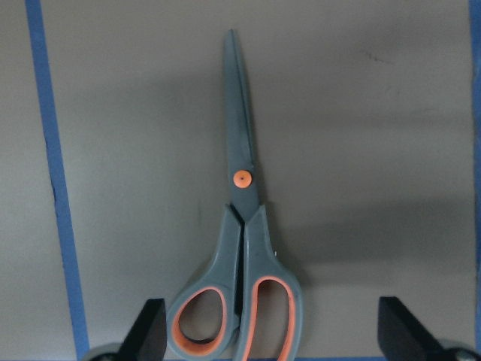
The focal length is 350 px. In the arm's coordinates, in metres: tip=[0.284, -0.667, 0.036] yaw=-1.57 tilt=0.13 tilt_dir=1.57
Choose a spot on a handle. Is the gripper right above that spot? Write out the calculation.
Handle: at (219, 278)
Spot straight below the gripper: (272, 281)
Offset right in the picture ≈ -0.029 m
Offset up in the picture ≈ 0.001 m
Picture right, in the arm's axes = (cos(yaw), sin(yaw)) = (cos(-1.57), sin(-1.57)) = (0.001, -1.000)
Picture up, in the arm's axes = (-sin(yaw), cos(yaw)) = (1.000, 0.001)
Move = offset right × picture right + offset up × picture up = -0.029 × (0.001, -1.000) + 0.001 × (1.000, 0.001) = (0.001, 0.029) m
New position = tip + move = (0.284, -0.667) + (0.001, 0.029) = (0.285, -0.638) m
Distance to move = √(0.001² + 0.029²) = 0.029 m
Lined up (within 0.02 m)? 0.029 ≥ 0.02, so no
